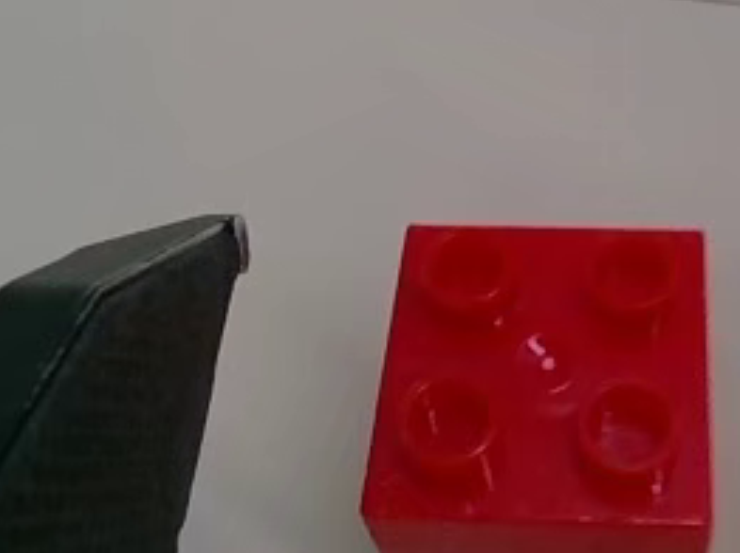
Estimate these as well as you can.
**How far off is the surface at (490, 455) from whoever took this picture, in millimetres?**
104 millimetres

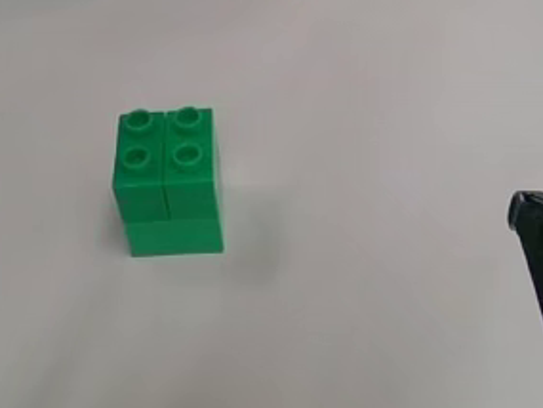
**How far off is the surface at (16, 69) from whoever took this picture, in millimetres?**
312 millimetres

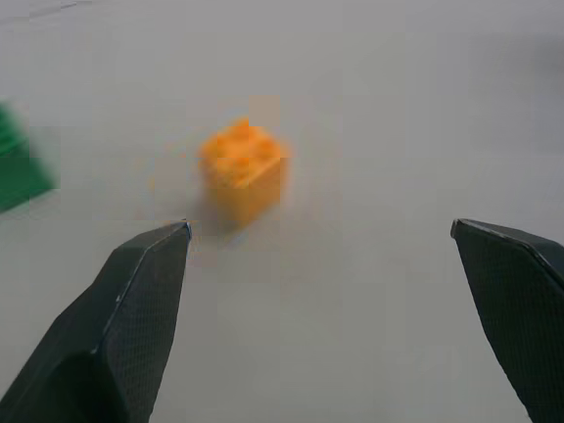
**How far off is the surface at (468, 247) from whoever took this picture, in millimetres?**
93 millimetres

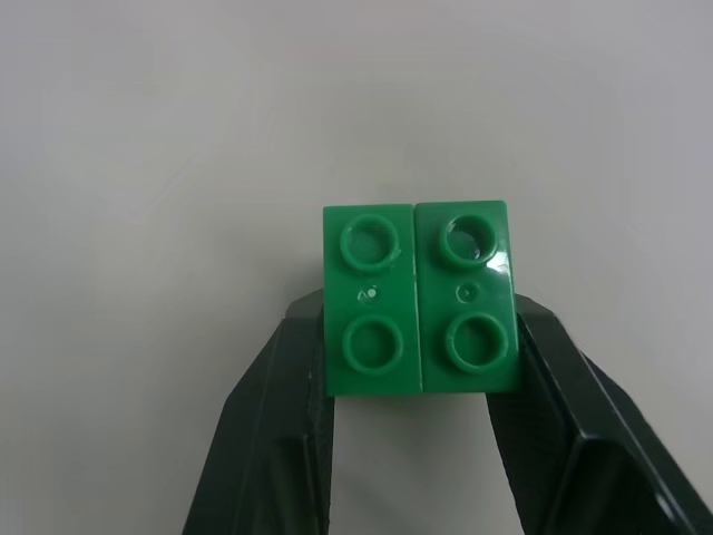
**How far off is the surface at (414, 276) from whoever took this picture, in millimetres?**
78 millimetres

